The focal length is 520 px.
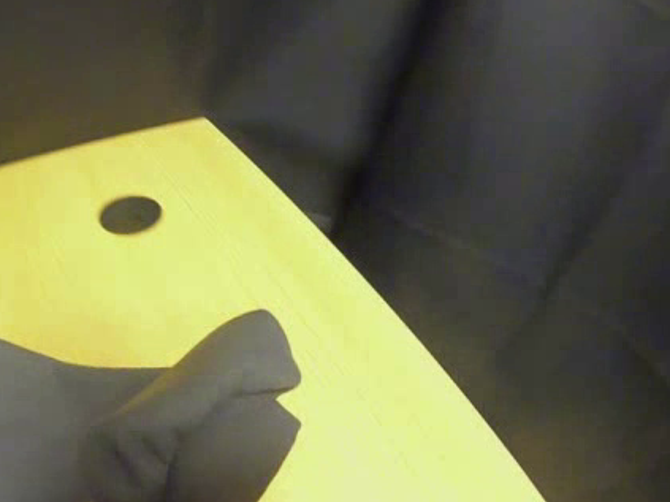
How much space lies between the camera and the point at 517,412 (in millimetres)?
592

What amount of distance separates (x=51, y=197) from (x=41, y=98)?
4.24 inches

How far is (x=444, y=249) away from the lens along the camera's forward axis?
1.924 ft

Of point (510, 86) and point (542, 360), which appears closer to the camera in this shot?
point (510, 86)

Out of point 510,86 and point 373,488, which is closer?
point 373,488

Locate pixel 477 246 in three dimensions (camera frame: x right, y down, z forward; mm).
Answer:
(164, -7, 565)

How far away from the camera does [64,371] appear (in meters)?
0.266

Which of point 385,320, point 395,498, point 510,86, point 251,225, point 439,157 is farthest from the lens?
point 439,157

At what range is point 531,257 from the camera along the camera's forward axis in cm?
53.7

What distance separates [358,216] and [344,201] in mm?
35

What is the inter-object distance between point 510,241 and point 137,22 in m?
0.448

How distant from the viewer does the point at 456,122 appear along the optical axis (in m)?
0.525

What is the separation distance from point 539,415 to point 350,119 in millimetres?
464

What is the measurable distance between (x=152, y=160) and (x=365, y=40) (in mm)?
292

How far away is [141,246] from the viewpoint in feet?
1.209

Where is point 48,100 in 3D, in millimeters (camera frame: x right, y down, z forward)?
(-251, -164, 395)

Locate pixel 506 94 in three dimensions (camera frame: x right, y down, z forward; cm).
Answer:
(18.8, -17.6, 48.4)

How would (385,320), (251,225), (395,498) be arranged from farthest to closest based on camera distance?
(251,225)
(385,320)
(395,498)

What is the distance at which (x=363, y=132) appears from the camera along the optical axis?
617mm

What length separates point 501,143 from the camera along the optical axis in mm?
508

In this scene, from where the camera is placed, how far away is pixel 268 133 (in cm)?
58.5

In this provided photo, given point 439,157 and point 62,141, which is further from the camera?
point 439,157
